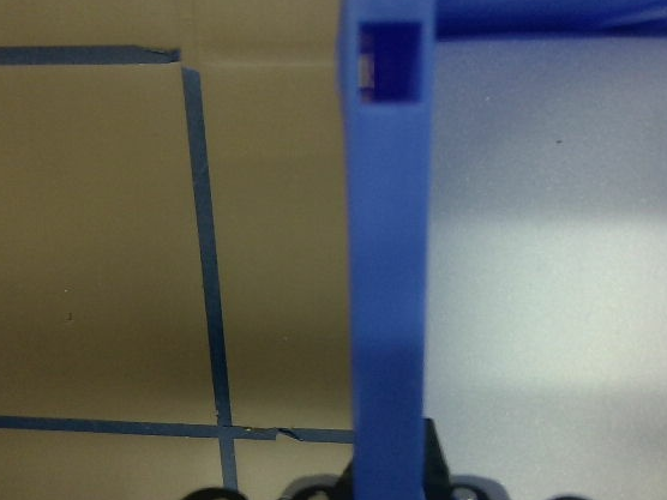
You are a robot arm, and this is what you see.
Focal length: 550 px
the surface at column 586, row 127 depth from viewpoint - 11 inches
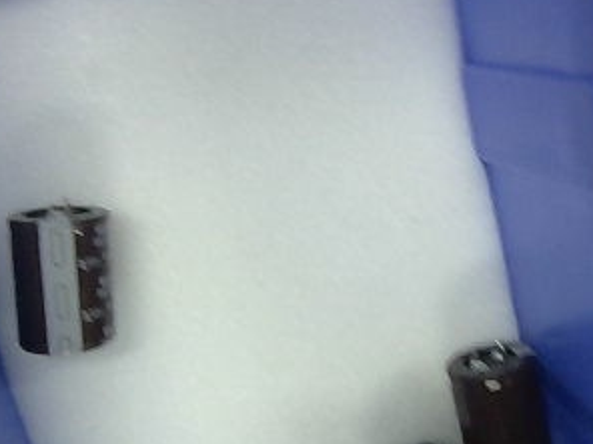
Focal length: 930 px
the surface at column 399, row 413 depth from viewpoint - 13 inches
